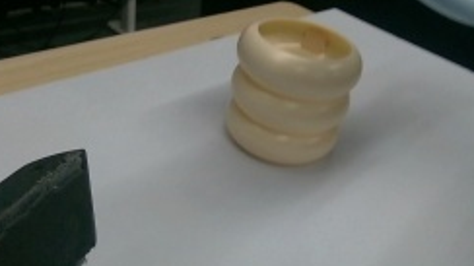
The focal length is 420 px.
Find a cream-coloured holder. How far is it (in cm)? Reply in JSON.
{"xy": [294, 90], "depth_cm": 31.3}
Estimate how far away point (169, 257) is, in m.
0.269
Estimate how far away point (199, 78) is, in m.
0.452
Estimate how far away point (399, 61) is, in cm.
59.8
